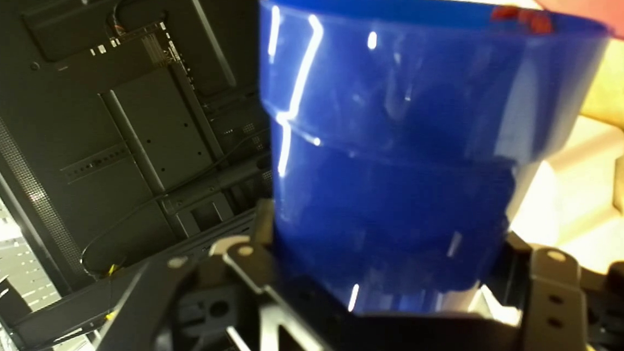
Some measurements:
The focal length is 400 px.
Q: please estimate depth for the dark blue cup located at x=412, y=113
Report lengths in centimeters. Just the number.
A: 8
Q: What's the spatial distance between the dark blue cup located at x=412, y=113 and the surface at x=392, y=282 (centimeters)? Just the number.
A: 5
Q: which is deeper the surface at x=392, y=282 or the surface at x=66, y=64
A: surface at x=66, y=64
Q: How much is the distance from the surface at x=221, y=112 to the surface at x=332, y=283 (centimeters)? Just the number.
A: 95
